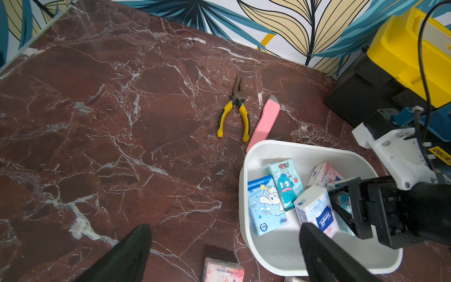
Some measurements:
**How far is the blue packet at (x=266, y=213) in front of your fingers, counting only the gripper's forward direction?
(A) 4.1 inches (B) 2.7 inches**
(A)

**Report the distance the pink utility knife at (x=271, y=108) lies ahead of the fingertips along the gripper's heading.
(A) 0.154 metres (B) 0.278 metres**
(B)

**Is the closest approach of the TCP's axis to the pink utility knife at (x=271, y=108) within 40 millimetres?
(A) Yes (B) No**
(B)

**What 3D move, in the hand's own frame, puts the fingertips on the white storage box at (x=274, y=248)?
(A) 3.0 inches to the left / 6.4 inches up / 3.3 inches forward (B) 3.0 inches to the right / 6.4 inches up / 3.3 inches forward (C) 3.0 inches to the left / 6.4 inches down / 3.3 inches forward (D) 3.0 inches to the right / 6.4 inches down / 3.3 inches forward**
(D)

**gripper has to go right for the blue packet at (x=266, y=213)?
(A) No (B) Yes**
(B)

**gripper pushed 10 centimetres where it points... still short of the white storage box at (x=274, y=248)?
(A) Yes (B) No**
(B)

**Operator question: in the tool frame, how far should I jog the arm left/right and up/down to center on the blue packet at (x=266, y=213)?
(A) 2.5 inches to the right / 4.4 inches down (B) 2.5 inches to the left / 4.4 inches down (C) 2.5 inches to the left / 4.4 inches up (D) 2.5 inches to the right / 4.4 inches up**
(A)

